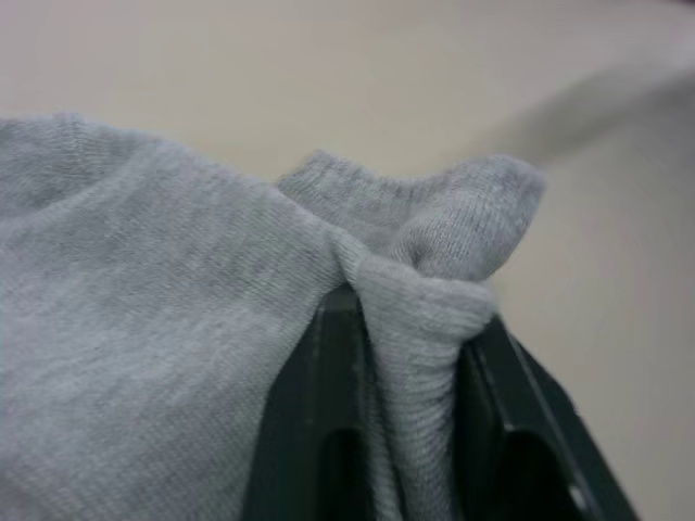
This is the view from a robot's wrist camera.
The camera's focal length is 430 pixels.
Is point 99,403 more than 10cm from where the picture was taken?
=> no
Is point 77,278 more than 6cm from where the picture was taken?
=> yes
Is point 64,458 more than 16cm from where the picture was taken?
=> no
